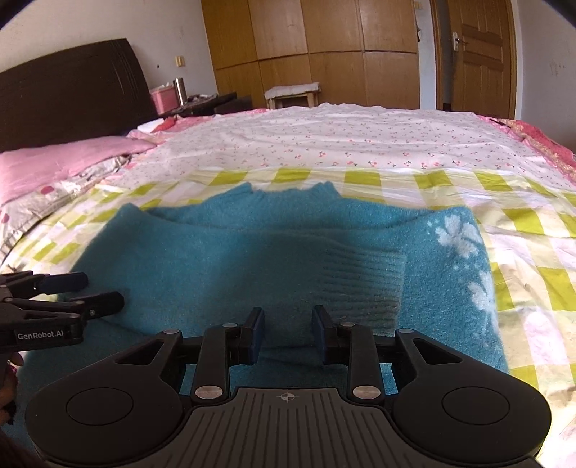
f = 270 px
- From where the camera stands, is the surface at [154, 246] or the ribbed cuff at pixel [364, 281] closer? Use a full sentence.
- The surface at [154, 246] and the ribbed cuff at pixel [364, 281] differ in depth, and the closer of them is the ribbed cuff at pixel [364, 281].
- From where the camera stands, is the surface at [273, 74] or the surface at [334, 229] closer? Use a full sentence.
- The surface at [273, 74] and the surface at [334, 229] differ in depth, and the closer of them is the surface at [334, 229].
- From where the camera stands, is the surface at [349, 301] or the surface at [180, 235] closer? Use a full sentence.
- The surface at [349, 301] and the surface at [180, 235] differ in depth, and the closer of them is the surface at [349, 301].
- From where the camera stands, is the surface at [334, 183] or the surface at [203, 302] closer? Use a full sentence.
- The surface at [334, 183] and the surface at [203, 302] differ in depth, and the closer of them is the surface at [203, 302].
